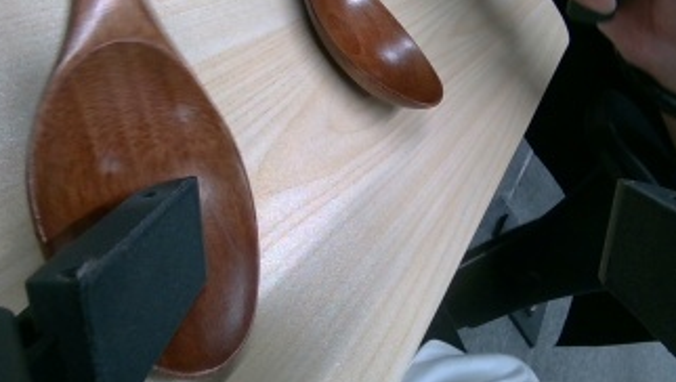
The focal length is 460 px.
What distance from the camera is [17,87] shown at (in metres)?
0.094

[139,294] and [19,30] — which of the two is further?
[19,30]

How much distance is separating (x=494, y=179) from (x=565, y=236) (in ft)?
0.649

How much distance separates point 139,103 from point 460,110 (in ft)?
0.506

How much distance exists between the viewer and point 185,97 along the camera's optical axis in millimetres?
90

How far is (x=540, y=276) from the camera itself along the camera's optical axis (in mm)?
388

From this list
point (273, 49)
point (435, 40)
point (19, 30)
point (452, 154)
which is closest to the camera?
point (19, 30)

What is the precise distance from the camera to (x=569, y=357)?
1465 mm

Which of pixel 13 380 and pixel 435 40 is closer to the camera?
pixel 13 380

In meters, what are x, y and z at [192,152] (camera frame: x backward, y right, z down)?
(-0.088, -0.028, -0.008)

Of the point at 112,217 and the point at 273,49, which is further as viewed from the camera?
the point at 273,49

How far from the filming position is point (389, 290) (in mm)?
140

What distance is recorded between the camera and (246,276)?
92mm

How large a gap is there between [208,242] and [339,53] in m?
0.085

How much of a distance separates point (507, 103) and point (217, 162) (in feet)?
0.633

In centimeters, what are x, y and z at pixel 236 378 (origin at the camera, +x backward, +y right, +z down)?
(-10.3, -2.2, 4.1)

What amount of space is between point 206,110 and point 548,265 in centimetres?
36.2

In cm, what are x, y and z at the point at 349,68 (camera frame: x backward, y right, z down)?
(-15.0, 0.4, -4.1)

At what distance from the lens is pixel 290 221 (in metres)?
0.126

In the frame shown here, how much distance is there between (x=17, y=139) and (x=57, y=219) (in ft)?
0.088

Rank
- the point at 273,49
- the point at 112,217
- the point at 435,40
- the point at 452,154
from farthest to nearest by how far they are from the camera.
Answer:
the point at 435,40, the point at 452,154, the point at 273,49, the point at 112,217

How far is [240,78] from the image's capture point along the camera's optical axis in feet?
0.427

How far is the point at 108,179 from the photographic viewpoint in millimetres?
78
